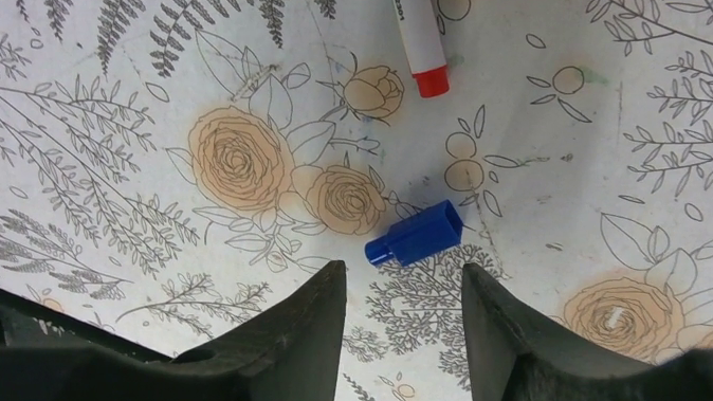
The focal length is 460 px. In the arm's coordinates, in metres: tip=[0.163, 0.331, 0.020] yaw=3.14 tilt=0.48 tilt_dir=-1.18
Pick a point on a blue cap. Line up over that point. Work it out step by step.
Blue cap: at (425, 234)
Where the gripper would land: (406, 264)
Offset right in the picture ≈ 0.006 m
Offset up in the picture ≈ 0.012 m
Picture right, in the arm's axes = (cos(yaw), sin(yaw)) = (cos(3.14), sin(3.14)) = (-1.000, 0.002)
Picture up, in the arm's axes = (-sin(yaw), cos(yaw)) = (-0.002, -1.000)
Move = offset right · picture right + offset up · picture up = 0.006 · (-1.000, 0.002) + 0.012 · (-0.002, -1.000) = (-0.006, -0.012) m
Target = tip + move = (0.163, 0.331) + (-0.006, -0.012) = (0.157, 0.319) m
Length of the move = √((-0.006)² + (-0.012)²) = 0.013 m
Lined up to begin with (within 0.02 m)? 0.013 < 0.02, so yes
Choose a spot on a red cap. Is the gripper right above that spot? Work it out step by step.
Red cap: at (431, 80)
Where the gripper would land: (406, 264)
Offset right in the picture ≈ 0.007 m
Offset up in the picture ≈ 0.060 m
Picture right, in the arm's axes = (cos(yaw), sin(yaw)) = (cos(3.14), sin(3.14)) = (-1.000, 0.002)
Picture up, in the arm's axes = (-sin(yaw), cos(yaw)) = (-0.002, -1.000)
Move = offset right · picture right + offset up · picture up = 0.007 · (-1.000, 0.002) + 0.060 · (-0.002, -1.000) = (-0.007, -0.060) m
Target = tip + move = (0.163, 0.331) + (-0.007, -0.060) = (0.156, 0.271) m
Length of the move = √((-0.007)² + (-0.060)²) = 0.060 m
Lined up (within 0.02 m)? 0.060 ≥ 0.02, so no
